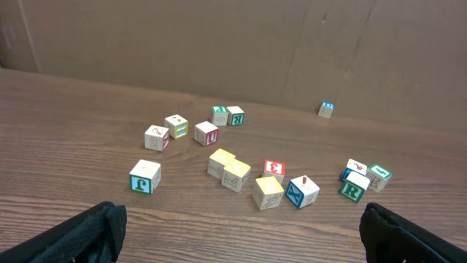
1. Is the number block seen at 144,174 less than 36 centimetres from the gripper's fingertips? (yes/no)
Yes
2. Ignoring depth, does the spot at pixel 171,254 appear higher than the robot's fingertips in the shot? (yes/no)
No
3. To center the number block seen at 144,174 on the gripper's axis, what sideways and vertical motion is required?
Left: 11.3 centimetres; down: 10.8 centimetres
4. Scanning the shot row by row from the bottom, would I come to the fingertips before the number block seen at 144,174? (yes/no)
Yes
